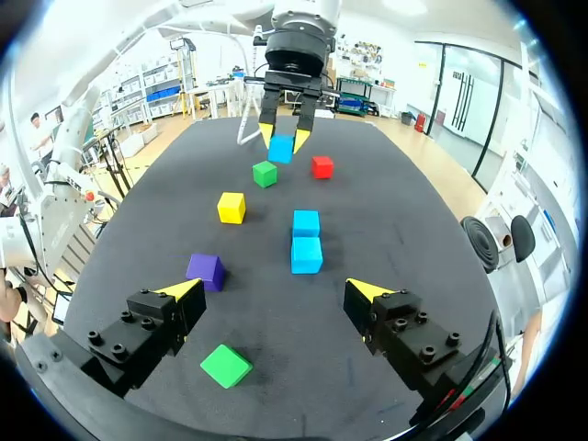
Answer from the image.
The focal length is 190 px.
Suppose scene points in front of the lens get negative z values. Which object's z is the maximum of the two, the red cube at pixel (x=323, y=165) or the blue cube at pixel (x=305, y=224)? the blue cube
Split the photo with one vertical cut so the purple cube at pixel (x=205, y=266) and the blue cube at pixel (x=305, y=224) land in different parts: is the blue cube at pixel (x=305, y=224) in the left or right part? right
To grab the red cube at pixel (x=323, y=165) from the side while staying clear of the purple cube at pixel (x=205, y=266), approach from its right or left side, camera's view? right
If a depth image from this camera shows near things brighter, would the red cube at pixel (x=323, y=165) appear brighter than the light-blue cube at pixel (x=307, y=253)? no
